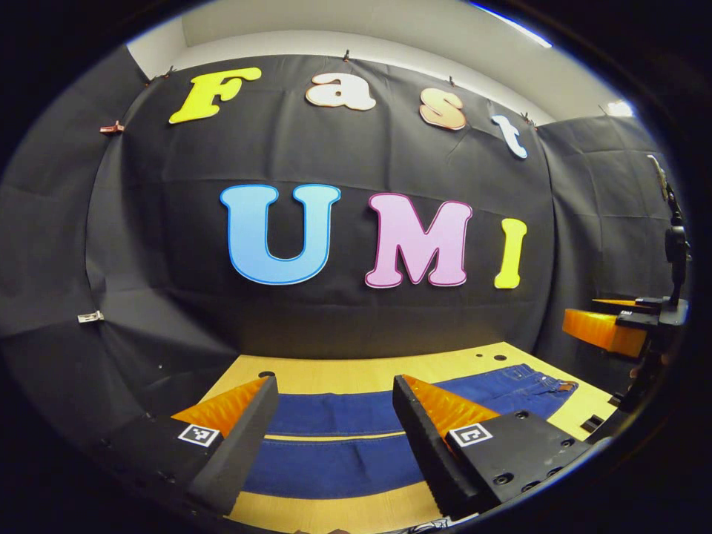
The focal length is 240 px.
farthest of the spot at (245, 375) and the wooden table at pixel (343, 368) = wooden table at pixel (343, 368)
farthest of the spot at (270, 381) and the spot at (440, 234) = spot at (440, 234)
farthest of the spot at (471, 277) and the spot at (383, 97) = spot at (471, 277)
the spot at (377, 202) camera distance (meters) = 0.674
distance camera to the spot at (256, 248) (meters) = 0.611
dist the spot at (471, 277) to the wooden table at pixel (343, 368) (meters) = 0.588
